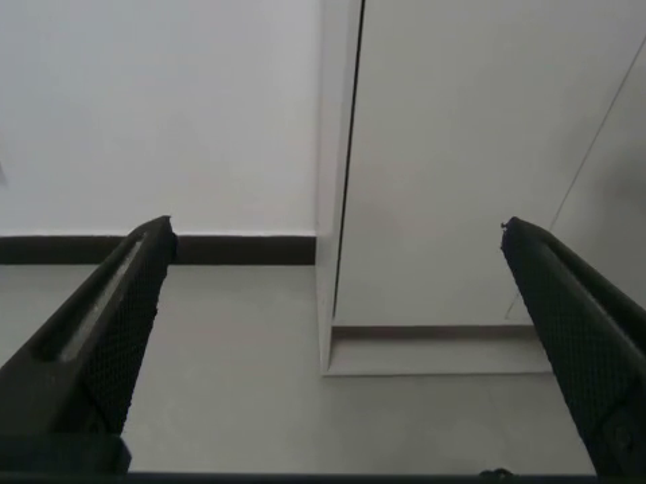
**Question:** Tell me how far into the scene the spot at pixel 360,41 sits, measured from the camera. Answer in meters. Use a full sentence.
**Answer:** In this image, the depth of the spot at pixel 360,41 is roughly 0.291 meters.

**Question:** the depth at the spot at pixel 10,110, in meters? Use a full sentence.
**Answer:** Along the camera's viewing axis, the spot at pixel 10,110 is 0.514 meters out.

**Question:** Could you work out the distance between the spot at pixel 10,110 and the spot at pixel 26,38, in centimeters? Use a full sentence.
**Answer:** In the real scene, the spot at pixel 10,110 and the spot at pixel 26,38 are separated by 9.6 centimeters, point to point.

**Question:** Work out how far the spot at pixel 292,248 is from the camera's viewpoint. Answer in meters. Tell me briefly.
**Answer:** The spot at pixel 292,248 sits 0.671 meters from the camera.

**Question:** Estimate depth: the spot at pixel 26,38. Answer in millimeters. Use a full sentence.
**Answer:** Measured from the camera, the spot at pixel 26,38 is 468 millimeters away.

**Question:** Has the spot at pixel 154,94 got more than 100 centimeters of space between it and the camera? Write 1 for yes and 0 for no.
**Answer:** 0

